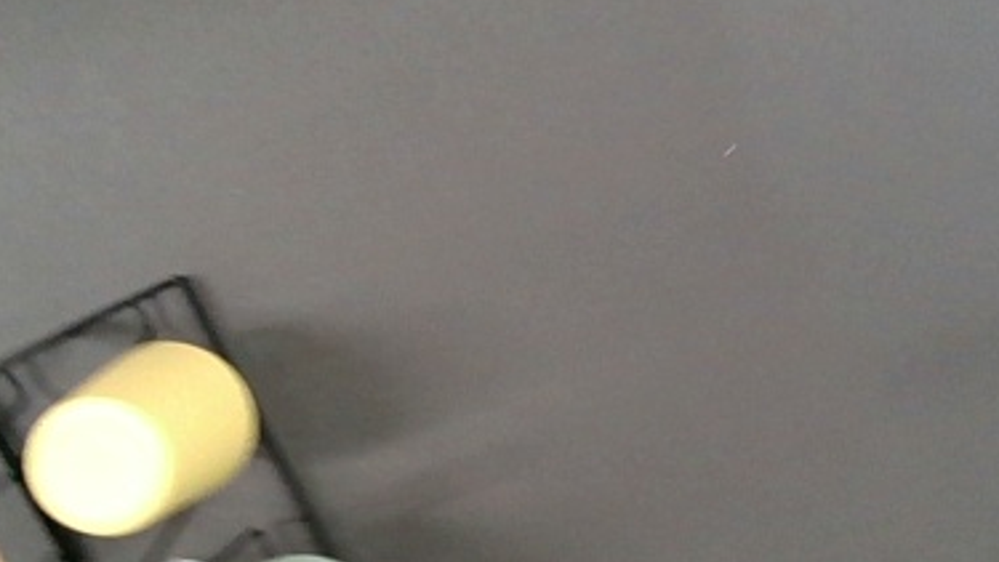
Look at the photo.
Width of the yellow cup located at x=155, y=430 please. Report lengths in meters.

0.066 m.

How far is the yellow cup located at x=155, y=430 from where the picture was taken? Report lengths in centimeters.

41.4 cm.

